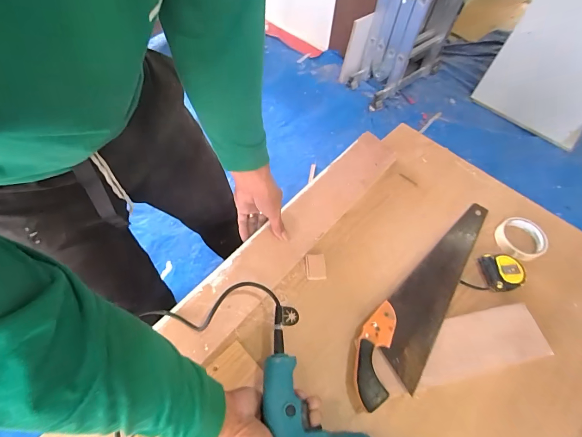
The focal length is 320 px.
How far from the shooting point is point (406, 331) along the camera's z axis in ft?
1.771

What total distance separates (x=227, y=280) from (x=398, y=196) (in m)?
0.424

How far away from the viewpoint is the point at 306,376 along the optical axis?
0.521m

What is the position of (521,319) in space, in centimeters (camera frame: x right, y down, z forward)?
(41.2, 18.0, 56.4)

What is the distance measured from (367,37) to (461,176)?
1268 mm

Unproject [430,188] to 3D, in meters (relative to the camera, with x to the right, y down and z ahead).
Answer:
(0.326, -0.071, 0.735)

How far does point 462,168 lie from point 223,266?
613 millimetres

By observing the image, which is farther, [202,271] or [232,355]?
[202,271]

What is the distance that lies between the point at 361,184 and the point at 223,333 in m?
0.429

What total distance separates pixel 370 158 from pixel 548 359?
501 mm

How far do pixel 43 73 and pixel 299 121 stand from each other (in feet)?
5.532

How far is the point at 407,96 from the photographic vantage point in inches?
71.17

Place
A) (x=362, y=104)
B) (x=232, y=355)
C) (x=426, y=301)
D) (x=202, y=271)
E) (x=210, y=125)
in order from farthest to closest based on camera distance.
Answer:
(x=362, y=104) > (x=202, y=271) > (x=426, y=301) > (x=232, y=355) > (x=210, y=125)

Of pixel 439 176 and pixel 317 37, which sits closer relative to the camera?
pixel 439 176

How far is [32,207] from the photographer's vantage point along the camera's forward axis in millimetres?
439

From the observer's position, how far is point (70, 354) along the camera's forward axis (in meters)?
0.245

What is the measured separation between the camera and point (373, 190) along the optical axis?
2.346ft

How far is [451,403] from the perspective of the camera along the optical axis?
511 mm

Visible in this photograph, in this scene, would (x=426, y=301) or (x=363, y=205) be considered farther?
(x=363, y=205)

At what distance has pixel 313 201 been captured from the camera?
0.696 meters

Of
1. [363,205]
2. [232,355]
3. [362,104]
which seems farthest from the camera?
[362,104]

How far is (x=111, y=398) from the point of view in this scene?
268mm

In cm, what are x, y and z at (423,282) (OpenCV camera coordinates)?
(25.5, 12.4, 60.9)
